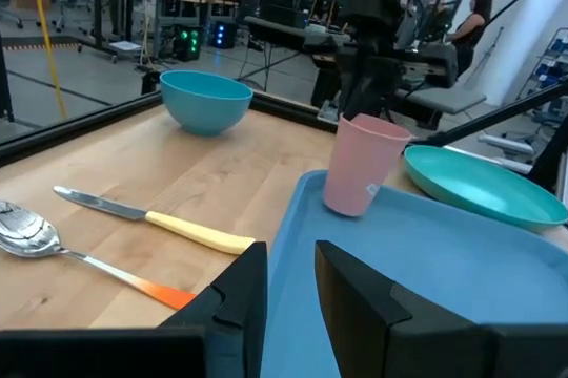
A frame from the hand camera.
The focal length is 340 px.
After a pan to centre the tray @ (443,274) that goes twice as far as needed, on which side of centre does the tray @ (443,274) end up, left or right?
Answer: Left.
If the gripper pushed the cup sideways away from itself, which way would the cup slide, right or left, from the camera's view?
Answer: Right.
